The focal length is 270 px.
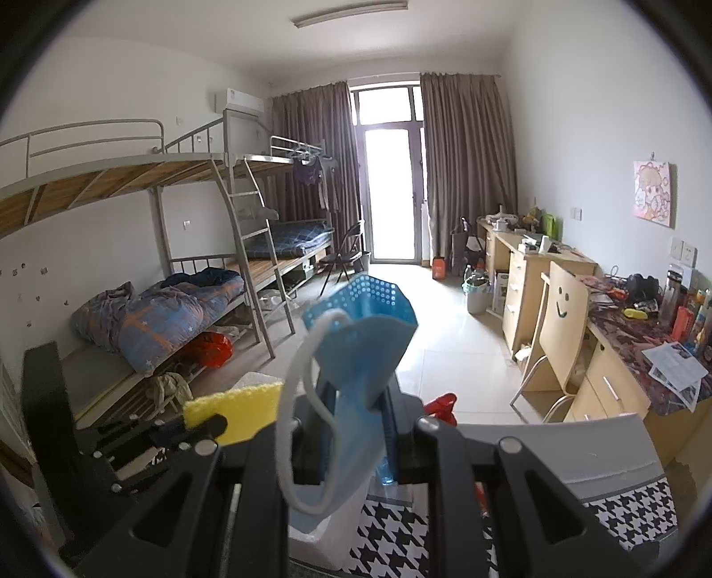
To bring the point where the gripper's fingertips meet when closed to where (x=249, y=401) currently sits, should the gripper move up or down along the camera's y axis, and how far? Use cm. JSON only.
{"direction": "down", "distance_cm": 4.3}

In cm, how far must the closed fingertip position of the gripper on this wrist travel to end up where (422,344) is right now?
188.1

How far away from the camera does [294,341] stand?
2041 mm

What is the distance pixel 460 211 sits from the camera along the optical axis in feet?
9.974

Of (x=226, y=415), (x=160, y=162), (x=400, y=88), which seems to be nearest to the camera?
(x=226, y=415)

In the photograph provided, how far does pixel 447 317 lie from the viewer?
2261mm

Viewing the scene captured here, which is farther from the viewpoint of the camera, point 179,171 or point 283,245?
point 283,245

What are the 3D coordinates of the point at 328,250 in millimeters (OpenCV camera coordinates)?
(-360, -683, 3489)

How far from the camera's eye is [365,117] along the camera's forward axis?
300.7 cm

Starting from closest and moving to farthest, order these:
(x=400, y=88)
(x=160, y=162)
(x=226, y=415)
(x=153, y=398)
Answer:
(x=226, y=415), (x=160, y=162), (x=153, y=398), (x=400, y=88)

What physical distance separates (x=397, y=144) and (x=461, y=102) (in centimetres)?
103.9

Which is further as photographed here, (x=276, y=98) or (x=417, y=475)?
(x=276, y=98)

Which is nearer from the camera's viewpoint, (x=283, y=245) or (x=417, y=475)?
(x=417, y=475)

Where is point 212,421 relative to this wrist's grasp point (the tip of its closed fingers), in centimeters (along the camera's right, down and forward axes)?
(-10.6, 5.0, 3.6)

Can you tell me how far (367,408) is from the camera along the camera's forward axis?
0.298 feet

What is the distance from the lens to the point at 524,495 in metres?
0.045

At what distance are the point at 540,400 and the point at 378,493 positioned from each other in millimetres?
1399

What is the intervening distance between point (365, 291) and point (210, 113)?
334.8 centimetres

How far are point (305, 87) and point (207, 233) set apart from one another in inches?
94.80

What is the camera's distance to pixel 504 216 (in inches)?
93.06

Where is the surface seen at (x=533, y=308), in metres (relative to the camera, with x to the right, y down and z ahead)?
(1.083, 0.029, 1.416)

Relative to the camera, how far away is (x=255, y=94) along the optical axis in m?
2.659

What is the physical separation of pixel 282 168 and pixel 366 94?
1.676 metres

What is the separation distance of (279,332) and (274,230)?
1.684 m

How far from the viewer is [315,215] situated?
11.546ft

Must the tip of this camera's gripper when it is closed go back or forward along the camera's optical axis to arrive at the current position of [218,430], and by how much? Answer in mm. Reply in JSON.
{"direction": "forward", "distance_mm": 35}

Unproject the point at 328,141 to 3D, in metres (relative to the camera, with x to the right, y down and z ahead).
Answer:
(-0.365, -2.100, 3.081)
